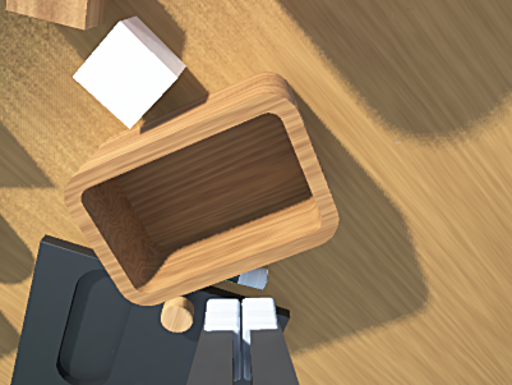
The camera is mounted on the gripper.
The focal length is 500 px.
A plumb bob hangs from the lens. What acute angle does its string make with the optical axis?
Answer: 23°
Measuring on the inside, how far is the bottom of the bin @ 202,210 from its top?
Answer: 5.5 centimetres
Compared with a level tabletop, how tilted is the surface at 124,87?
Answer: 0°
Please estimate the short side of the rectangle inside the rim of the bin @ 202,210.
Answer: 6.9 centimetres
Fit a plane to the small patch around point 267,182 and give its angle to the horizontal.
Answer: 0°
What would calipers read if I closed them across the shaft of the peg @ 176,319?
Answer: 2.2 centimetres
